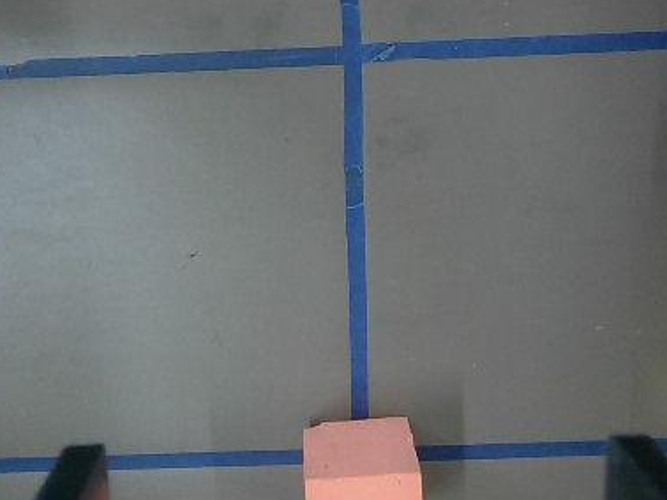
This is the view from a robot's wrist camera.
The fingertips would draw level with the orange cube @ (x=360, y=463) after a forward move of 0.269 m.
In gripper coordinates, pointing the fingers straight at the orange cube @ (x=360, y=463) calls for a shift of 0.025 m right and 0.135 m down.
